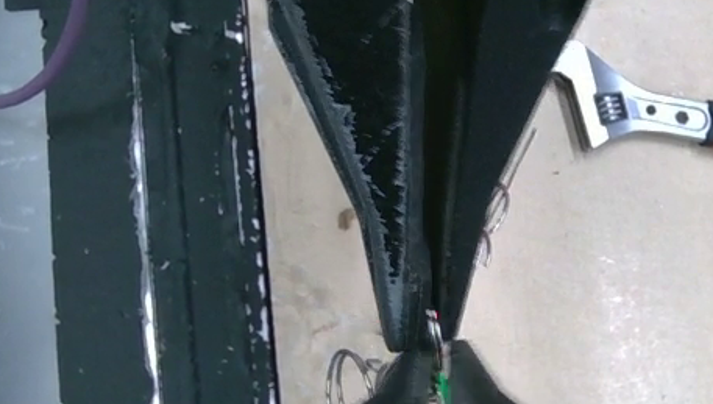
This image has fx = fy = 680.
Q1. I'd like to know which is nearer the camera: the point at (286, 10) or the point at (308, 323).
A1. the point at (286, 10)

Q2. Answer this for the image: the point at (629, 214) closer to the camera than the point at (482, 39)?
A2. no

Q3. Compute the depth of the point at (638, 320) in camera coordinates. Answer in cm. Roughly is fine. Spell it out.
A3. thirty-nine centimetres

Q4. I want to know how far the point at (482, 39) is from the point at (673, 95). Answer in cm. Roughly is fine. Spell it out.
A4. thirty-six centimetres

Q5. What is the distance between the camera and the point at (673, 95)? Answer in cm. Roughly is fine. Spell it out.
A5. forty-one centimetres

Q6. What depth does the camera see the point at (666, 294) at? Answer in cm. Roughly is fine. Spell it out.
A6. thirty-nine centimetres

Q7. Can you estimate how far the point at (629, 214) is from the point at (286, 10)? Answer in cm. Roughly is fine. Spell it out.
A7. thirty-six centimetres

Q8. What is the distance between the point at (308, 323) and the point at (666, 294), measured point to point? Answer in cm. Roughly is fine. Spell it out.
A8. twenty-two centimetres

